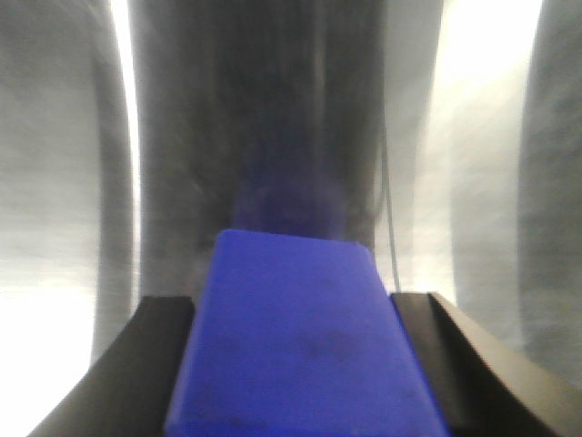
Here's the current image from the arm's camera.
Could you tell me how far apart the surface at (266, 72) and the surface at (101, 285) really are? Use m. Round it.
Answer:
0.09 m.
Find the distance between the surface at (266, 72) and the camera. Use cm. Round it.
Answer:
13 cm.
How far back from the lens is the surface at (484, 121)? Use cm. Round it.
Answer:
14 cm.
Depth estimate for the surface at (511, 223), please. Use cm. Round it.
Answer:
15 cm.
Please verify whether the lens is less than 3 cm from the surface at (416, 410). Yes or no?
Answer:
No.
